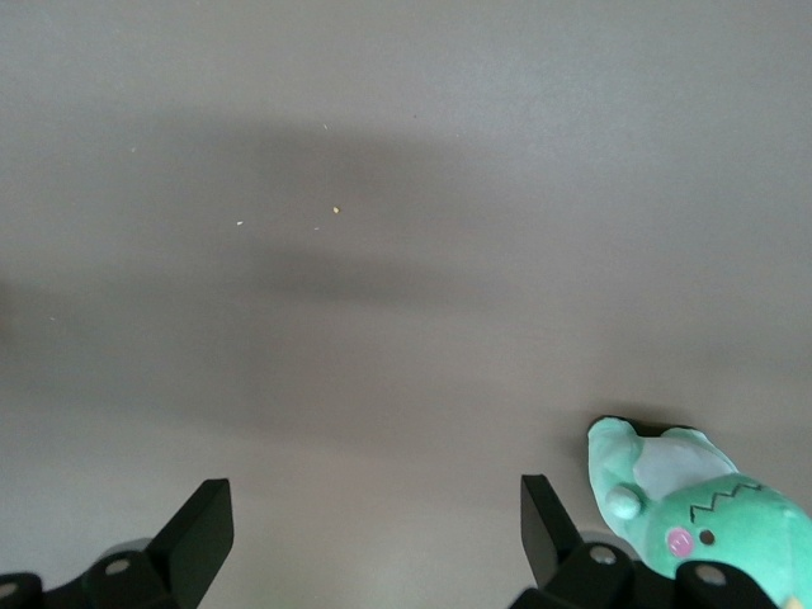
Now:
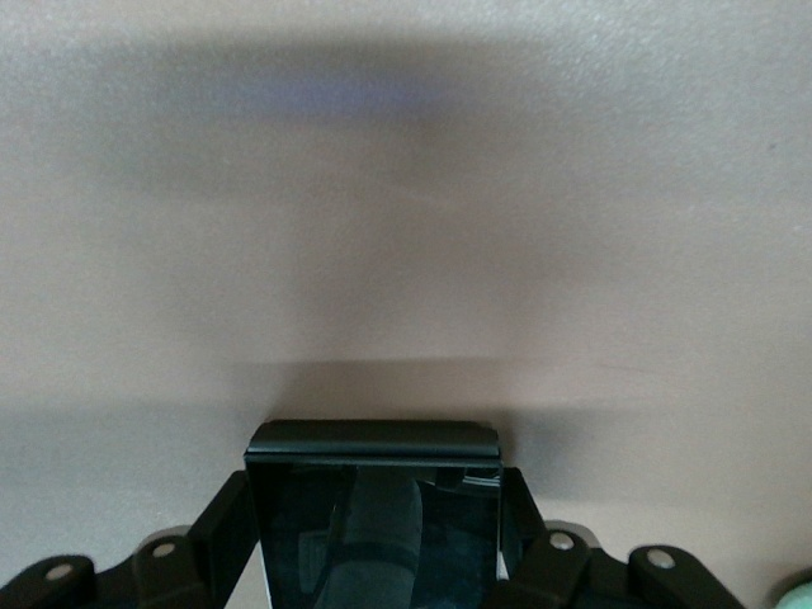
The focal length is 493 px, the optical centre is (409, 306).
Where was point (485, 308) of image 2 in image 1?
[504, 300]
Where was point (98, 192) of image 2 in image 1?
[393, 248]
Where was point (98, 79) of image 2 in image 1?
[405, 219]
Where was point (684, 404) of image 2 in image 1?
[565, 341]
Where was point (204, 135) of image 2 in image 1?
[431, 238]
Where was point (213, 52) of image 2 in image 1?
[441, 218]
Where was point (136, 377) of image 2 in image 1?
[381, 310]
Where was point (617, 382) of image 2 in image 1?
[543, 331]
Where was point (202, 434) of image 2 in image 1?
[397, 334]
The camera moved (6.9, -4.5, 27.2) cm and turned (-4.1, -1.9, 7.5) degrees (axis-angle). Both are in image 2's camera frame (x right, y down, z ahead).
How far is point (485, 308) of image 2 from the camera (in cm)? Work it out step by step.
Match in image 1: (504, 300)
Lens distortion: small
With the camera's turn undone = (504, 300) rotated by (4.1, 1.9, -7.5) degrees = (518, 251)
Parallax in y = 251 - 308 = -57 px
Pixels from centre = 251 - 306 = -55 px
Depth = (focal length · move down - pixels from centre · move ahead) / parallax = (493 · (-4.5) - (-55) · 27.2) / (-57) = (-2218.5 - (-1496)) / (-57) = -722.5 / (-57) = 12.7 cm
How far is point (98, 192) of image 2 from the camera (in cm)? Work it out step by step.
Match in image 1: (393, 248)
Lens distortion: small
With the camera's turn undone = (393, 248) rotated by (4.1, 1.9, -7.5) degrees = (399, 214)
Parallax in x = 399 - 98 = 301 px
Pixels from centre = 399 - 409 = -10 px
Depth = (focal length · move right - pixels from centre · move ahead) / parallax = (493 · 6.9 - (-10) · 27.2) / 301 = (3401.7 - (-272)) / 301 = 3673.7 / 301 = 12.2 cm
